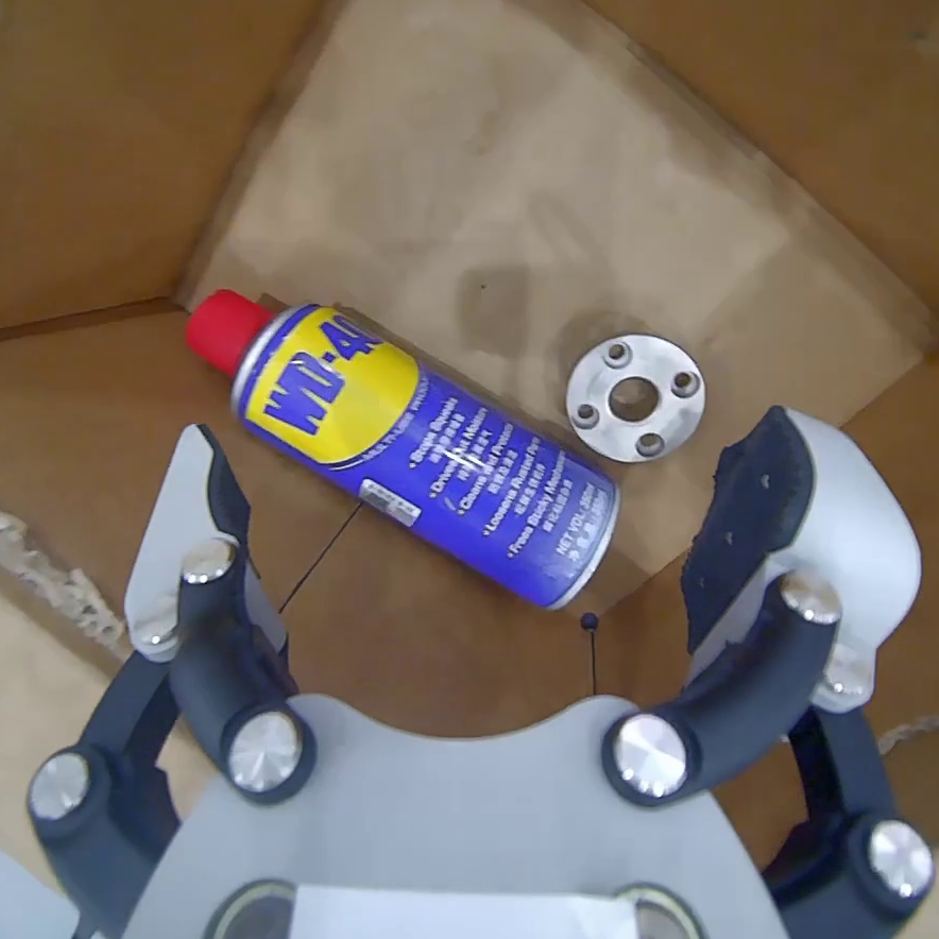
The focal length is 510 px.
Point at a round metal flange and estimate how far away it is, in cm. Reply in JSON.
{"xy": [637, 393], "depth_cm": 21.8}
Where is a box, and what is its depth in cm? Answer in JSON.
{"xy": [519, 113], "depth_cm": 20.6}
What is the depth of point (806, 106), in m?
0.139
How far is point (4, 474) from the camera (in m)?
0.144
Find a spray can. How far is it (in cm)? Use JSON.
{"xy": [321, 389], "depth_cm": 19.4}
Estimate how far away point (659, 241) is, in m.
0.212
